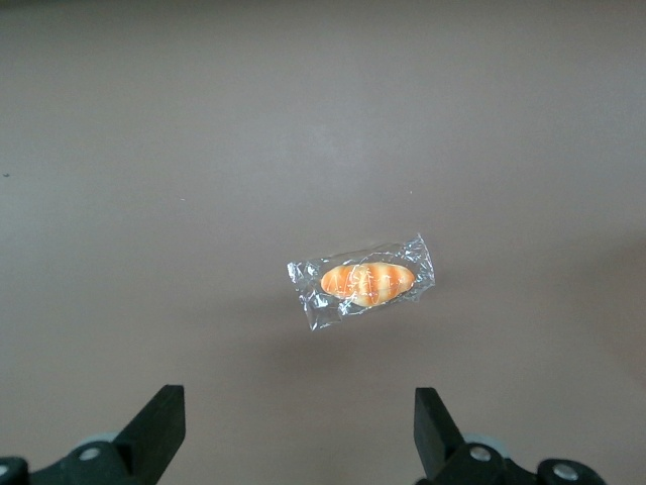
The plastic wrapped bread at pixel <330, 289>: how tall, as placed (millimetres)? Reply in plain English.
The plastic wrapped bread at pixel <330, 289> stands 30 millimeters high.
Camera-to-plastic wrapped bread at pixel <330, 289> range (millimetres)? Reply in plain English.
In this image, the depth of the plastic wrapped bread at pixel <330, 289> is roughly 578 millimeters.
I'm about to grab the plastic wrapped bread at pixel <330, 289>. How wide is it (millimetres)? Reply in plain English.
The estimated width of the plastic wrapped bread at pixel <330, 289> is 89 millimeters.
